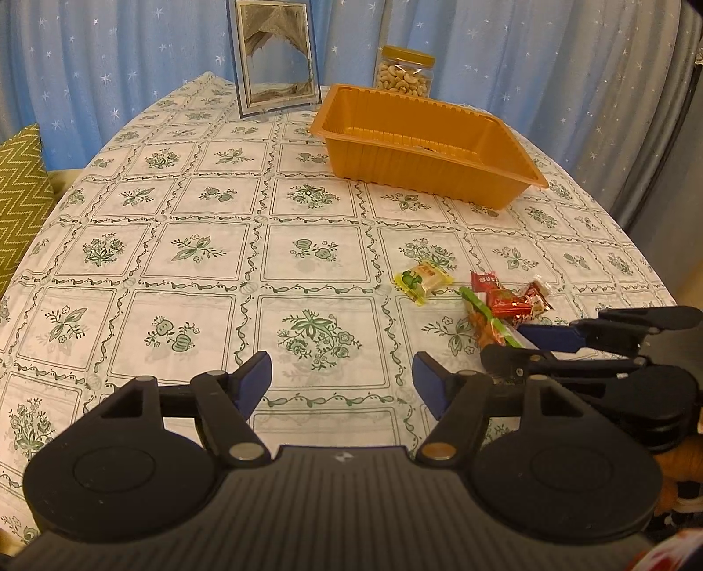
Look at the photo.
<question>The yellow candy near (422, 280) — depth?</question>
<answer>About 24.9 centimeters.</answer>
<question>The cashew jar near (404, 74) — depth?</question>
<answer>About 46.4 centimeters.</answer>
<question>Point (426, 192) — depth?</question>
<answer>About 36.6 centimeters.</answer>
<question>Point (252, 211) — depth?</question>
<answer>About 30.5 centimeters.</answer>
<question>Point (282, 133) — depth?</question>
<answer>About 44.0 centimeters.</answer>
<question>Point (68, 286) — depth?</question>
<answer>About 20.9 centimeters.</answer>
